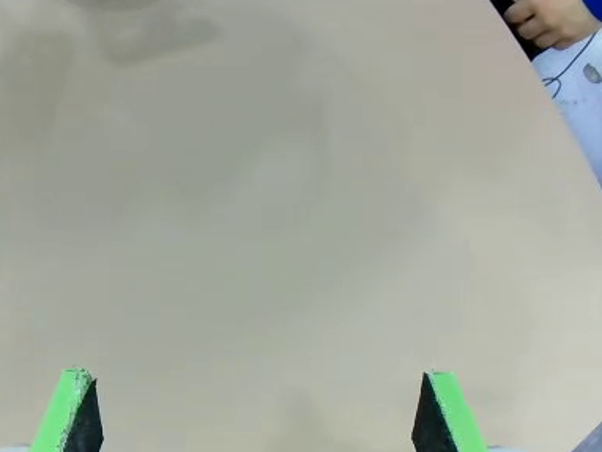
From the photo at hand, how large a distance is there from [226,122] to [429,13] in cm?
21.8

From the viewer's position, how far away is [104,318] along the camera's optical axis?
0.350 metres

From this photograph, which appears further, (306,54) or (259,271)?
(306,54)

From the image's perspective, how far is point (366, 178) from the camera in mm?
423

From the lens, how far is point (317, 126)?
1.386 feet

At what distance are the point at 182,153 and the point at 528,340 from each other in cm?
30.2

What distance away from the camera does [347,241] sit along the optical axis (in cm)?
40.7

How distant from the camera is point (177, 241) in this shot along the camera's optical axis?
1.228 feet

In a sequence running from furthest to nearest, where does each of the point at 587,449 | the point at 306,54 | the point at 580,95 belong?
1. the point at 580,95
2. the point at 587,449
3. the point at 306,54

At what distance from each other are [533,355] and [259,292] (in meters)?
0.227

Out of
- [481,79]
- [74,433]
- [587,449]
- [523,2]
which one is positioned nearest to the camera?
[74,433]

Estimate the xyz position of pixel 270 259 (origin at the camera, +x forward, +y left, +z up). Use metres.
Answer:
(0.389, 0.021, -0.022)

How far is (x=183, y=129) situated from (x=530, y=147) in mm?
294

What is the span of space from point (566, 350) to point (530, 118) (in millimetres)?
202

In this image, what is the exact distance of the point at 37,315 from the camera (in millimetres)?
338

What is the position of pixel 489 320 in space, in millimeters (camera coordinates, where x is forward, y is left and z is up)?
(424, -146, -71)

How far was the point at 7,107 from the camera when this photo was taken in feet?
1.193

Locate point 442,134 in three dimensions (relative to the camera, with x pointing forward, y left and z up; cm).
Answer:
(45.1, -11.4, 7.3)

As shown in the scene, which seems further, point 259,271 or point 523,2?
point 523,2

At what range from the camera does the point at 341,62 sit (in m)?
0.442

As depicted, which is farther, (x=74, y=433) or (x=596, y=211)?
(x=596, y=211)

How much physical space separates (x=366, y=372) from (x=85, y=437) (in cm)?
29.4

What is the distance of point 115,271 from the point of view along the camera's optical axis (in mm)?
359
